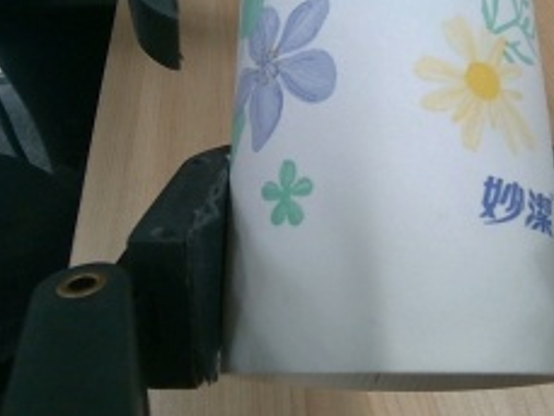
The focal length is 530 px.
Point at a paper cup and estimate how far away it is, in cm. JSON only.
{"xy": [397, 284], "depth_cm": 6.6}
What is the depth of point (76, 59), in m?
0.404
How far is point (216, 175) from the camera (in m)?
0.084
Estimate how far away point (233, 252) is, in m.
0.078
